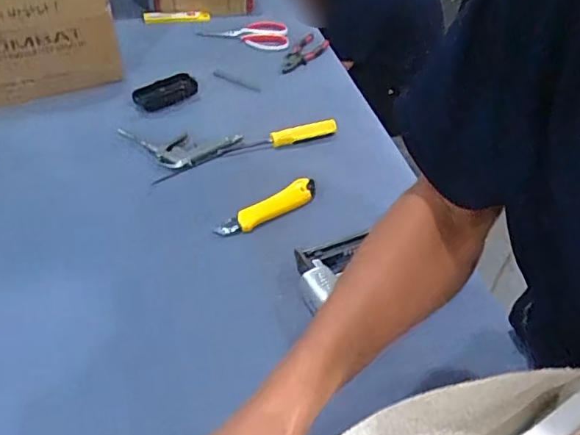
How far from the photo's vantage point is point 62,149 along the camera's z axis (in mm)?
789

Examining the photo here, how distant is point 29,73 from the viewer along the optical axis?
2.798ft

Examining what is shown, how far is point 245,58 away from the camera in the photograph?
1.01m

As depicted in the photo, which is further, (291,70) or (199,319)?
(291,70)

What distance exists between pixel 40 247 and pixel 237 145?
32.1 centimetres

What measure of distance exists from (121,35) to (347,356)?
86.9cm

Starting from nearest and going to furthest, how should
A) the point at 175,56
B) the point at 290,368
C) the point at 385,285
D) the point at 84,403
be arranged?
the point at 290,368, the point at 385,285, the point at 84,403, the point at 175,56

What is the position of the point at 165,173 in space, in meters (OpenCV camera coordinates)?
(-0.186, -0.067, 0.780)

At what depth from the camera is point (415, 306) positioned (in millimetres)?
382

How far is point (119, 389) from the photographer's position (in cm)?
58.7

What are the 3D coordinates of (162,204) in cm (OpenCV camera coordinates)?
(-18.5, -1.9, 75.4)

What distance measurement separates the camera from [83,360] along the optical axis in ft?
1.96

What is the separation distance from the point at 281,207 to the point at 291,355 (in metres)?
0.41

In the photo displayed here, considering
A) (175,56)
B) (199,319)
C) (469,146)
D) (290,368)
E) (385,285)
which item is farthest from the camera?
(175,56)

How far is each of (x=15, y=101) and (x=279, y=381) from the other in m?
0.79

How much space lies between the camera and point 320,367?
33.2 cm

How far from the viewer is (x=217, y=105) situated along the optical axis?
0.91 meters

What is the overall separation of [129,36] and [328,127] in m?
0.46

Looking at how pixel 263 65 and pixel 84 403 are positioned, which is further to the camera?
pixel 263 65

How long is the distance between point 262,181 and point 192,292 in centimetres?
21.5

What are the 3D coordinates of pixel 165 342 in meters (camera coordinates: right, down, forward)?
(-0.148, 0.148, 0.622)

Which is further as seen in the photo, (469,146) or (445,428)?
(469,146)

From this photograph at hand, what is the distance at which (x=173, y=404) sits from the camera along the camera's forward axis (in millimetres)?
590
